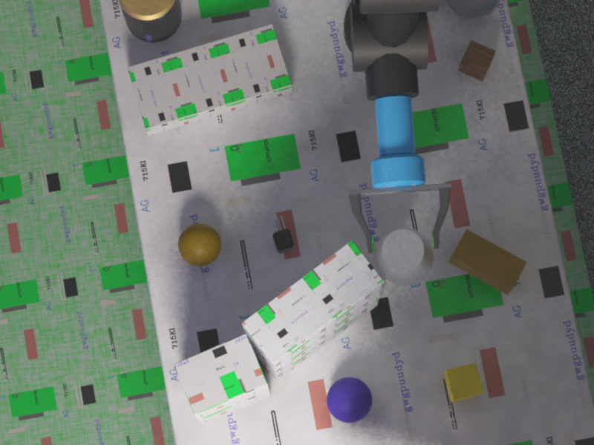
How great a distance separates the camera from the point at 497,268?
88.80 inches

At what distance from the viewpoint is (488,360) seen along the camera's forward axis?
2.29m

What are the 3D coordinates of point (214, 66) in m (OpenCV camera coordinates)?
(-0.105, -0.199, 2.317)

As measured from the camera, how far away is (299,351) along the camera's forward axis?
2.14 meters

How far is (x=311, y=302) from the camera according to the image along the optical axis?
2085mm

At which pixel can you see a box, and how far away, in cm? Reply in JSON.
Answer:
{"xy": [222, 380], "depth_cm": 211.5}

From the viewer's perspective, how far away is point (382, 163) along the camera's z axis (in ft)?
6.79

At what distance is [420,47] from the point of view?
81.59 inches

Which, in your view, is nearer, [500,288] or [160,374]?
[500,288]

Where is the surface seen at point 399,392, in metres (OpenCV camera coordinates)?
(0.129, 0.213, 2.279)

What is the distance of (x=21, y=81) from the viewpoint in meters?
3.04

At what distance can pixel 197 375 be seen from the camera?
2116 mm

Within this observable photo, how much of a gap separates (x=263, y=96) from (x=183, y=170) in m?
0.14

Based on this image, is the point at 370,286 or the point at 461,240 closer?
the point at 370,286

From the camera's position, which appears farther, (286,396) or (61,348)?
(61,348)

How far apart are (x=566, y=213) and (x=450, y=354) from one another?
0.77 metres

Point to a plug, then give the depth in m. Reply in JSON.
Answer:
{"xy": [282, 238], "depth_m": 2.284}

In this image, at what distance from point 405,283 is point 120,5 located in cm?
50.7

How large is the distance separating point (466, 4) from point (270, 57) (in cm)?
26.8
